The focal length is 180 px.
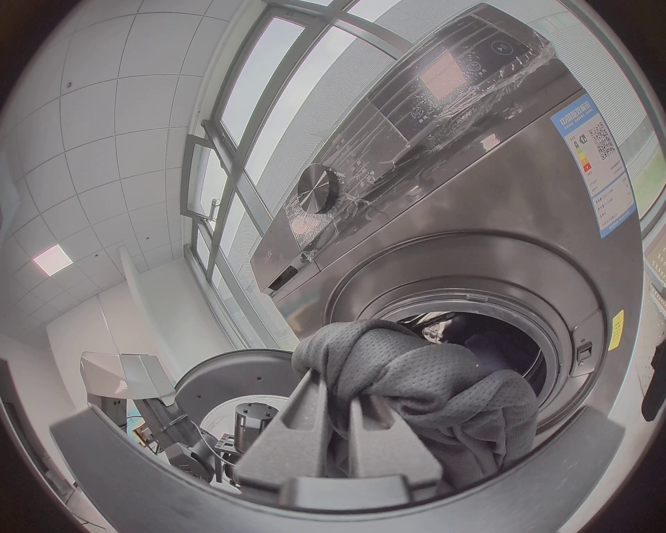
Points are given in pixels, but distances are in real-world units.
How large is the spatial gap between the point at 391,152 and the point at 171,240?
4.029 meters

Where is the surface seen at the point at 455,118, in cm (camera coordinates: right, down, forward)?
(9.5, -11.4, 9.8)

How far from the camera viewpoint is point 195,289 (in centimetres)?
312.1

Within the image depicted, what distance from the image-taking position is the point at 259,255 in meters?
0.358

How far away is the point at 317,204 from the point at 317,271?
3.98 inches

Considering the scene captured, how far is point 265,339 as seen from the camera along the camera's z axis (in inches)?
96.06

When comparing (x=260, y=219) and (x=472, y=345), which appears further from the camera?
(x=260, y=219)

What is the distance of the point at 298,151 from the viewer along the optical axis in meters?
1.126

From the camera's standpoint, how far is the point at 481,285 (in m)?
0.149

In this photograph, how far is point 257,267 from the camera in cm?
37.7

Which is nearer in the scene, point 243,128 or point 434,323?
point 434,323

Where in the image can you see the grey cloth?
(431, 374)

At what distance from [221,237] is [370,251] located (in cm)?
267.0

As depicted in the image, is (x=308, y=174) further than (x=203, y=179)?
No

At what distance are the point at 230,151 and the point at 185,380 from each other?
77.98 inches

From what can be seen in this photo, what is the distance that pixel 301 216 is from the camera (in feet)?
0.791

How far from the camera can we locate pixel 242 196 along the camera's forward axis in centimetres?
138.6

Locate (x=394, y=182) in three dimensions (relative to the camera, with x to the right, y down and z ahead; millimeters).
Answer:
(56, -77, 152)
